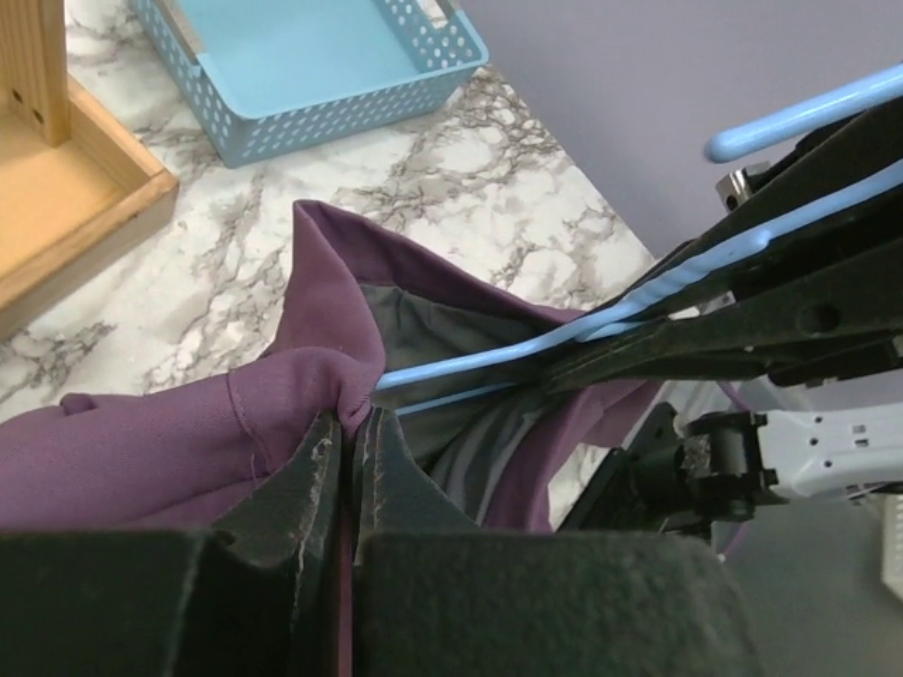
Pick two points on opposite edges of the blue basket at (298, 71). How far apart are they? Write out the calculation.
Real span ≈ 27.8 cm
Opposite edges: (177, 83), (463, 83)
Apparent span = 463 − 177 = 286 px
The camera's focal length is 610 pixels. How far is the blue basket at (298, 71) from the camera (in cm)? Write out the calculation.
Depth = focal length × real span / apparent span = 610 × 27.8 / 286 = 59.3 cm
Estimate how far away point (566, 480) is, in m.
0.58
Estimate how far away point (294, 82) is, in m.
0.60
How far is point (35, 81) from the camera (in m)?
0.41
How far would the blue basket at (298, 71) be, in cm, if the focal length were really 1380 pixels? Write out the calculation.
Depth = focal length × real span / apparent span = 1380 × 27.8 / 286 = 134.1 cm
